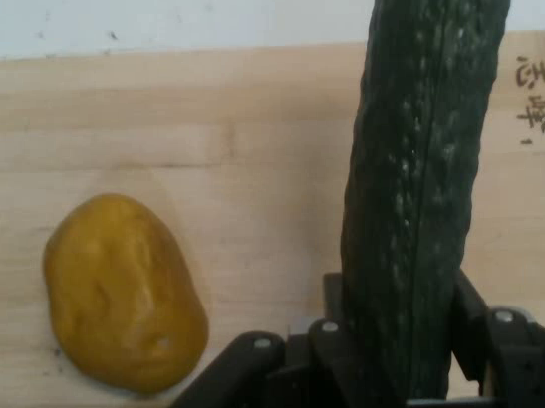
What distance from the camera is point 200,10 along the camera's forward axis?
352 mm

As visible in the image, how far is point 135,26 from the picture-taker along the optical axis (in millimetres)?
354

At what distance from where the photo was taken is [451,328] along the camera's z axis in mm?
155

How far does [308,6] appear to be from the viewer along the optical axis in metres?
0.344

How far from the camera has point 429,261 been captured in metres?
0.147

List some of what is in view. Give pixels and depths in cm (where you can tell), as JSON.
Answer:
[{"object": "yellow-brown potato", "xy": [126, 296]}, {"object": "cucumber", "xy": [419, 186], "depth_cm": 14.4}]
